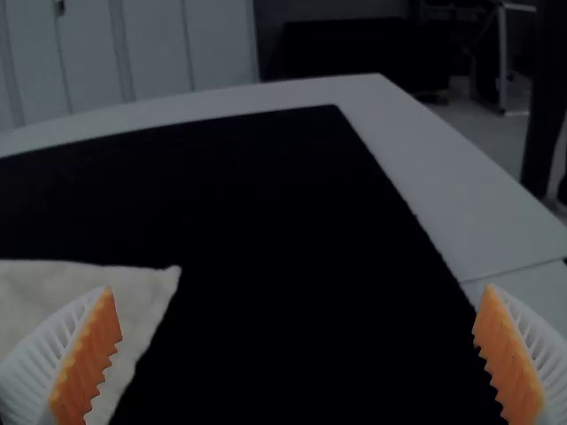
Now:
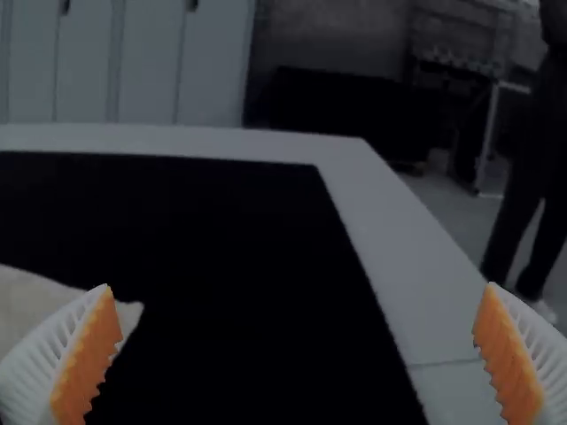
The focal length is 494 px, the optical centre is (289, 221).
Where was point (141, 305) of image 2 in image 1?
[178, 268]
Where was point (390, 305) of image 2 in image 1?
[431, 229]
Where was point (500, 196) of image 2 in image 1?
[526, 112]
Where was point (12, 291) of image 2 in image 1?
[46, 283]
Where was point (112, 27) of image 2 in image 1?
[111, 14]
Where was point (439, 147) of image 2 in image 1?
[458, 74]
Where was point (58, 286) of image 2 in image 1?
[91, 268]
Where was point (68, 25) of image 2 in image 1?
[67, 22]
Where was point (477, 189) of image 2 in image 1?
[502, 109]
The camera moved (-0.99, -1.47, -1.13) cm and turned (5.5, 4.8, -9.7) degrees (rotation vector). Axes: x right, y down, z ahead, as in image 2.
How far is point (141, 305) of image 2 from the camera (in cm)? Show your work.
Same point in image 1: (178, 268)
Lens distortion: too large to triangulate
Depth ≈ 45.3 cm
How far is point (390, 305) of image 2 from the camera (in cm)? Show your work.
Same point in image 1: (431, 229)
Lens distortion: small
Corrected for the turn = (431, 229) rotated by (-5.5, -4.8, 9.7) degrees = (381, 296)
Shift in x = 381 − 390 = -9 px, too small to triangulate
Depth ≈ 55.0 cm
